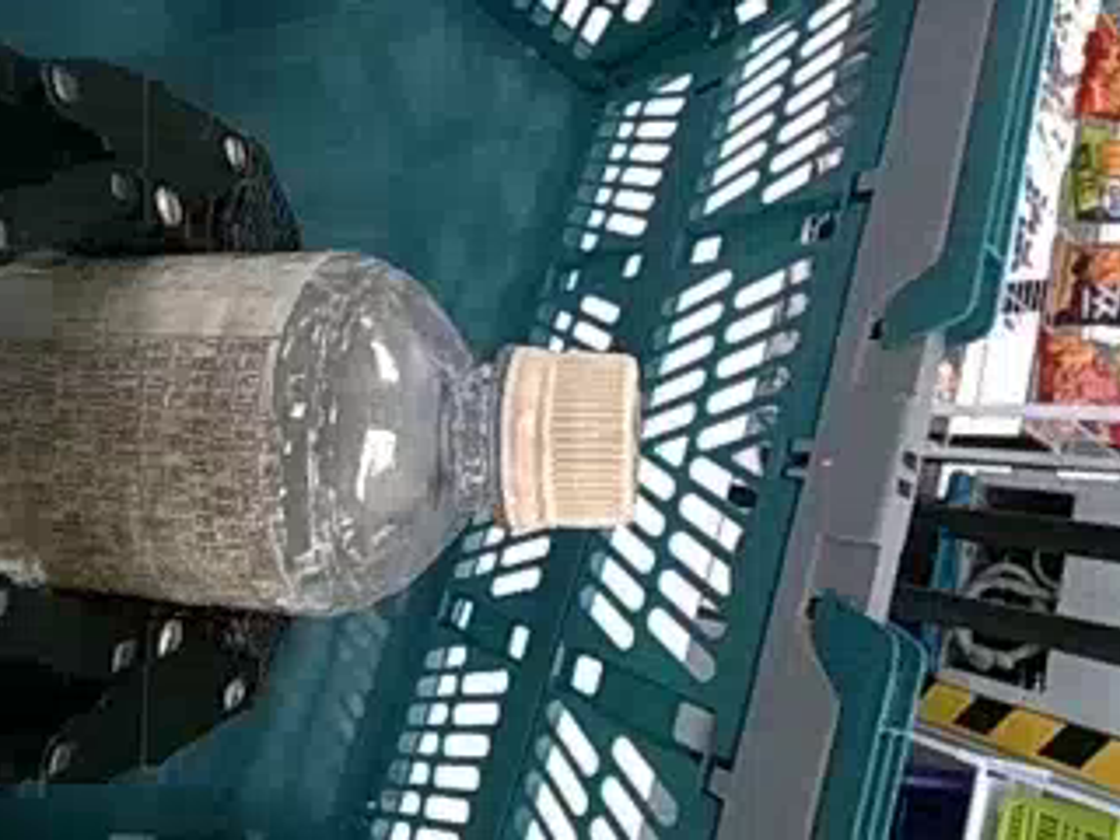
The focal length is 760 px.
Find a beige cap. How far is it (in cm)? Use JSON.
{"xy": [572, 439], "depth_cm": 13.7}
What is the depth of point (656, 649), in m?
0.252
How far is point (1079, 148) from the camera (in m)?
1.178
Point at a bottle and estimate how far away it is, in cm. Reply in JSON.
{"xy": [372, 439], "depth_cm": 13.4}
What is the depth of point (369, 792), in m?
0.351
